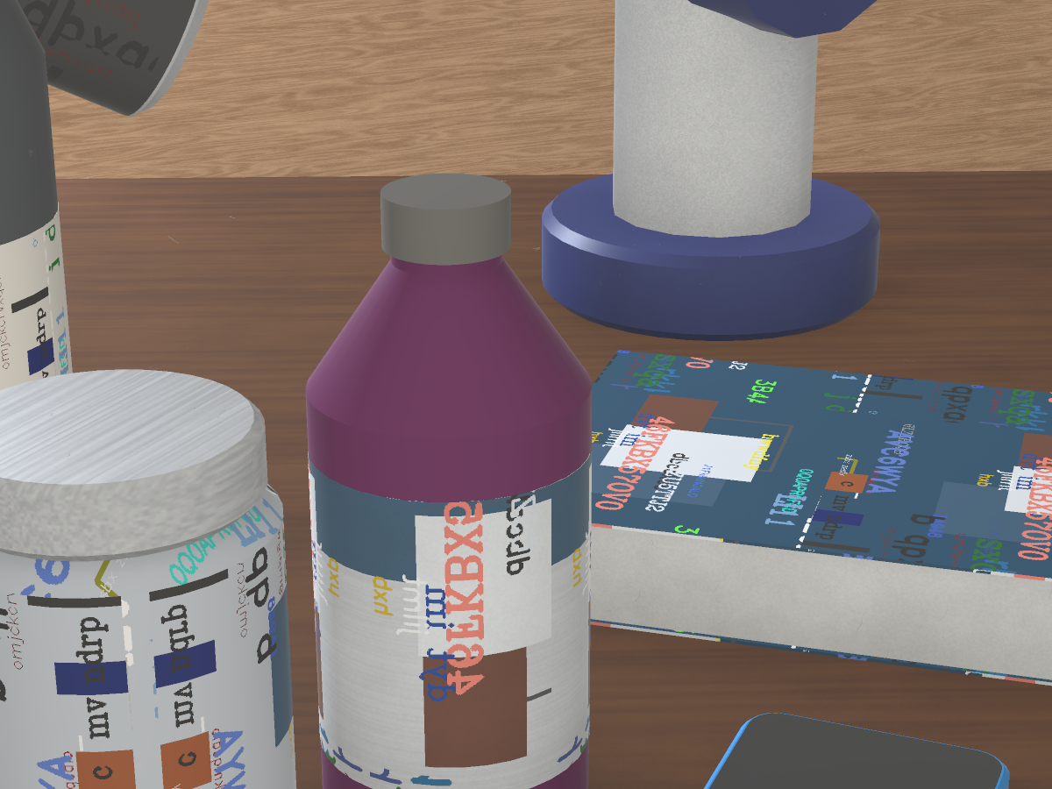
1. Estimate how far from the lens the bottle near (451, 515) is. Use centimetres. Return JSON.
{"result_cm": 49.2}
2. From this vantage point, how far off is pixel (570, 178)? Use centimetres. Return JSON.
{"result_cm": 108.3}
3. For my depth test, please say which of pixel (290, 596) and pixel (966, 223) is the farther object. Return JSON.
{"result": "pixel (966, 223)"}
